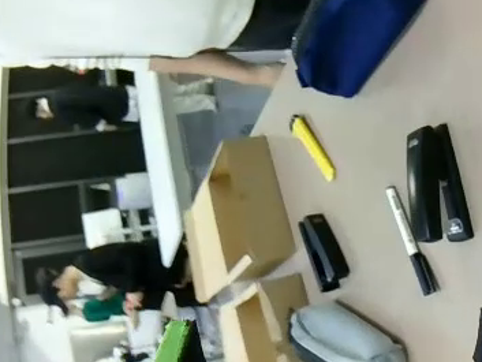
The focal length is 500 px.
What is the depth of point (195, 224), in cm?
114.6
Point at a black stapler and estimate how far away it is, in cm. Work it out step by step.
Position in the image: (432, 161)
Edge pixels: (419, 129), (442, 227)
Span in the image = sqrt((442 - 419)**2 + (227 - 129)**2) = 101 px
True span ~ 10.2 cm
Distance from the camera = focal length * true span / span in the image = 500 * 10.2 / 101 = 50.5 cm
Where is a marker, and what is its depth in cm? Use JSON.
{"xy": [301, 129], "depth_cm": 78.3}
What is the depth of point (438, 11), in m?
0.48
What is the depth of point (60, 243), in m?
5.91
